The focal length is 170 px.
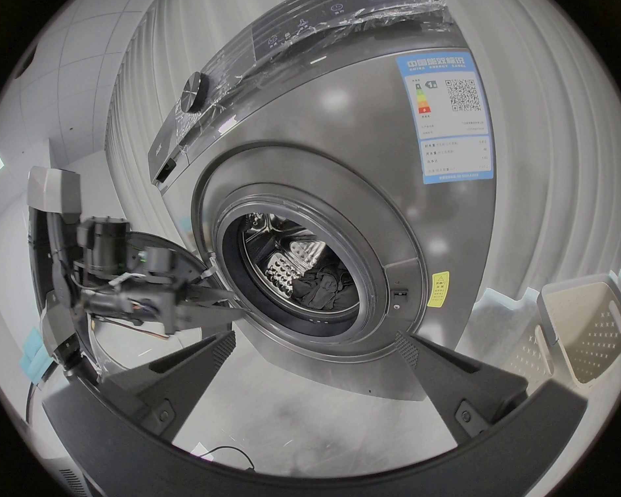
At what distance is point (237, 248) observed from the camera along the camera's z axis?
1.188ft

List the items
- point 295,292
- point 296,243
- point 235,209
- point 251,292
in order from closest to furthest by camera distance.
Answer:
point 235,209 < point 251,292 < point 295,292 < point 296,243

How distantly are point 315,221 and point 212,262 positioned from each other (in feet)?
0.989

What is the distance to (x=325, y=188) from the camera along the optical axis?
17.3 centimetres

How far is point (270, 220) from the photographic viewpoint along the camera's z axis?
619 mm

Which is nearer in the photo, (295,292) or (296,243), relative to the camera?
(295,292)

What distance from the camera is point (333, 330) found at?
1.124 ft

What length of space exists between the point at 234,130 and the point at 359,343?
386 mm

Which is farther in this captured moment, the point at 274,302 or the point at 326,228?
the point at 274,302

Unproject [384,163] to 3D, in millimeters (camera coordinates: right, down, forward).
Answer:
(64, -73, 132)

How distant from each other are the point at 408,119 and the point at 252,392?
2.749 feet

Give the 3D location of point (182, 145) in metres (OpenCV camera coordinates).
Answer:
(-0.204, -0.163, 0.207)

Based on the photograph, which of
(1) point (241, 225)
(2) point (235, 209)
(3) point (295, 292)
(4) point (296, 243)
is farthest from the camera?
(4) point (296, 243)

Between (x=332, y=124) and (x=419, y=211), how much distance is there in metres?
0.112

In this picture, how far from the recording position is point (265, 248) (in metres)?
0.588

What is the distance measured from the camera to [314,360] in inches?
15.89

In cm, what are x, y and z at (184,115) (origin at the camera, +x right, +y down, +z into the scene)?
(-19.1, -20.1, 18.0)

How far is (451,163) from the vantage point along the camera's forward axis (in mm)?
106

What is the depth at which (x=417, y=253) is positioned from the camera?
0.161m

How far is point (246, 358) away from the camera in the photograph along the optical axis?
67.7cm

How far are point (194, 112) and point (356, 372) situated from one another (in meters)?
0.582

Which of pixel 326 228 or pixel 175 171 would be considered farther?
pixel 175 171

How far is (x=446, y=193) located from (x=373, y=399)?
1.969 feet
